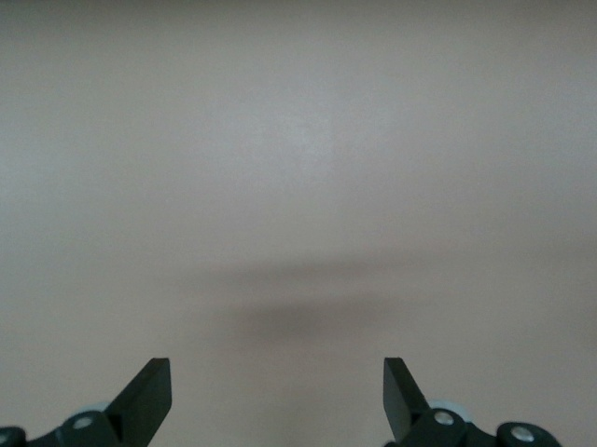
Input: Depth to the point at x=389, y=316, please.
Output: 57.8 centimetres
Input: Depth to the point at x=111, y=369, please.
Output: 58.2 centimetres
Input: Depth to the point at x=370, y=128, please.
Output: 53.5 centimetres
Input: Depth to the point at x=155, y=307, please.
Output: 56.9 centimetres
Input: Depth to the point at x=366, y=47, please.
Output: 51.7 centimetres
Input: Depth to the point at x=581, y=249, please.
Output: 56.2 centimetres
